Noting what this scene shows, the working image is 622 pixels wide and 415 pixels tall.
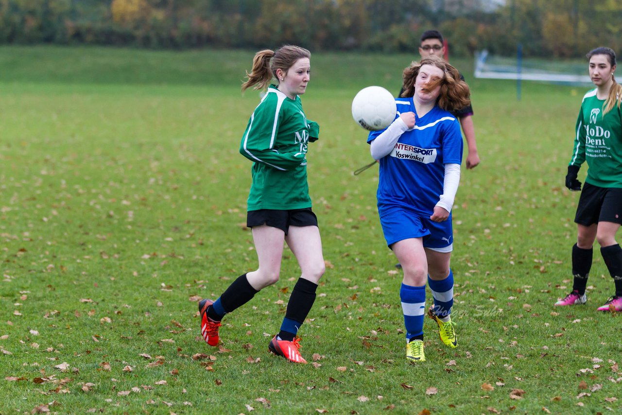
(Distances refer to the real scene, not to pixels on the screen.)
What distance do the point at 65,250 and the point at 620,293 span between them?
26.5 ft

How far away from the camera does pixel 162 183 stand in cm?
2769

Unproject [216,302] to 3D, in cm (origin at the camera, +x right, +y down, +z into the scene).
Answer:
(-73, 74, 1081)

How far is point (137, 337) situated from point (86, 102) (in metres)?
49.0

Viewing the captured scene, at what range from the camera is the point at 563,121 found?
49.0 metres

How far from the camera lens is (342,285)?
15000mm

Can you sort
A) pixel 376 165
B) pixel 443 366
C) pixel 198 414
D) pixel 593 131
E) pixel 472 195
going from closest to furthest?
pixel 198 414, pixel 443 366, pixel 593 131, pixel 472 195, pixel 376 165

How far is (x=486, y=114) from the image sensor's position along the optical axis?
177ft

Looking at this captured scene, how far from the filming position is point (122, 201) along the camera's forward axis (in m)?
24.4

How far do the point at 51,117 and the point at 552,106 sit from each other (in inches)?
1010

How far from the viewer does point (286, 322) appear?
10273mm

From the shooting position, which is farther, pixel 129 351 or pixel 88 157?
pixel 88 157

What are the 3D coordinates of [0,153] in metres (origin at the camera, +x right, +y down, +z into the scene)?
(-7.43, -1.30, 33.44)

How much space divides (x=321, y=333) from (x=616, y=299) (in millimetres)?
2858

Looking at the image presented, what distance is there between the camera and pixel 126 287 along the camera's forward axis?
48.7 feet

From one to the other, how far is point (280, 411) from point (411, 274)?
1.95 metres

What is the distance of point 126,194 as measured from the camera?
2558cm

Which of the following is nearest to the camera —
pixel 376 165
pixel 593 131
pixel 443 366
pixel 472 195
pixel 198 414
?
pixel 198 414

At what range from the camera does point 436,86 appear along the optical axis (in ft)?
32.5

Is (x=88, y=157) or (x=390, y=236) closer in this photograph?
(x=390, y=236)

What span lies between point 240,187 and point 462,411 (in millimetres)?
19047

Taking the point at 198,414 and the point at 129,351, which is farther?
the point at 129,351

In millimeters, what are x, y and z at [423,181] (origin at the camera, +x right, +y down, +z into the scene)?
(818, -188, 10102)
